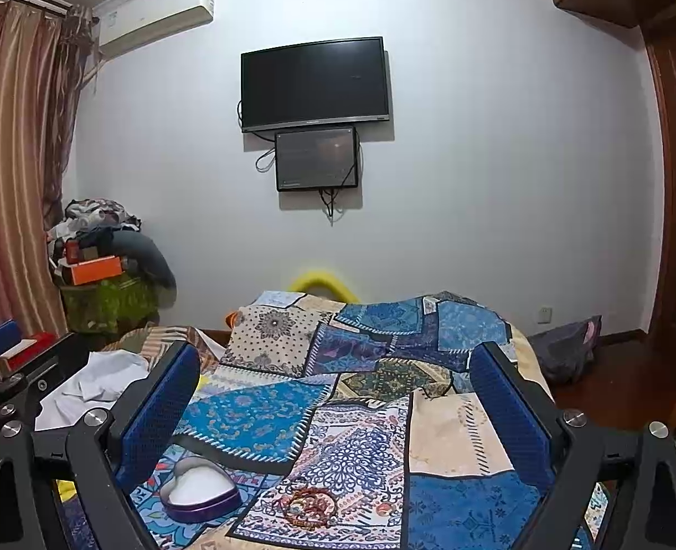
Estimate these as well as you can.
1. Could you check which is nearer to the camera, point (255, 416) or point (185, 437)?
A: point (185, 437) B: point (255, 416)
A: point (185, 437)
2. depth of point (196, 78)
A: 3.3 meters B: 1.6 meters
B: 1.6 meters
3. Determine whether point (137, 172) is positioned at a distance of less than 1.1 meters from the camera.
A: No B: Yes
A: No
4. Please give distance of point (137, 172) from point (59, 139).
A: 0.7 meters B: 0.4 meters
A: 0.7 meters
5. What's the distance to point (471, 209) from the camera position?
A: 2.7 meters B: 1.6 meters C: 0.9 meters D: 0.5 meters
B: 1.6 meters
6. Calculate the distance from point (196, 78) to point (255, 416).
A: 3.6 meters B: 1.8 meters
B: 1.8 meters
